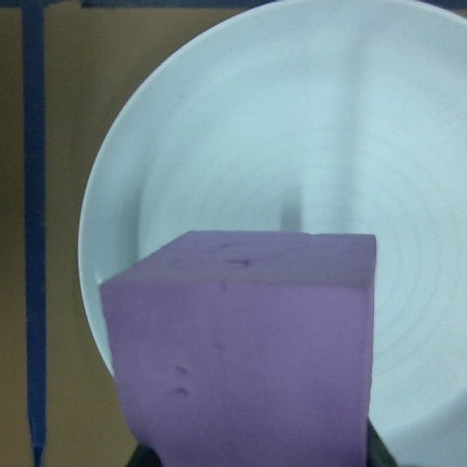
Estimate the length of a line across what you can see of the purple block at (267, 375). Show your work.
Physical size ≈ 5.9 cm
Edge pixels: (116, 375), (370, 375)
Size in the image = 370 - 116 = 254 px
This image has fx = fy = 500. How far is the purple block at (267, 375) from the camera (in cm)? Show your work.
Distance from the camera = focal length * physical size / size in the image = 500 * 5.9 / 254 = 11.6 cm
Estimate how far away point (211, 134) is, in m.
0.20
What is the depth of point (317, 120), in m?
0.19
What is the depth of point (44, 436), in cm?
24.1
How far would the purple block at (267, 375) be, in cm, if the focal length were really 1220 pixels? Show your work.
Distance from the camera = focal length * physical size / size in the image = 1220 * 5.9 / 254 = 28.3 cm
